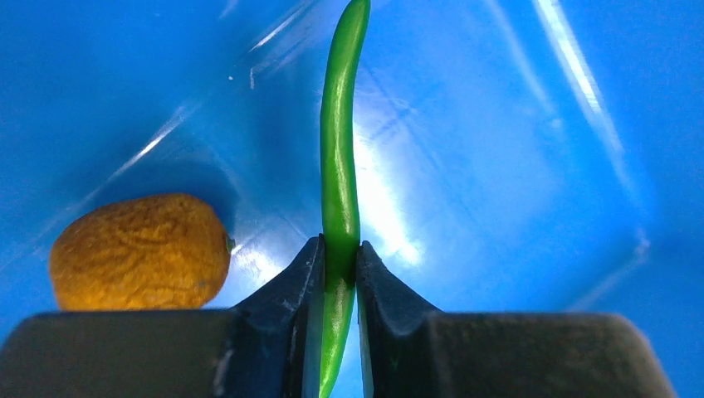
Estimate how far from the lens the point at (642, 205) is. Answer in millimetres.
216
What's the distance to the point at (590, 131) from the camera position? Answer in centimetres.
19.4
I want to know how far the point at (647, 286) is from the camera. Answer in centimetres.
21.8
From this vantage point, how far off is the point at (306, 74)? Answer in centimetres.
15.6
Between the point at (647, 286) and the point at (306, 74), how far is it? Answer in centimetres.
23.8
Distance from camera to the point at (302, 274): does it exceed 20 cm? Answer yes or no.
No.
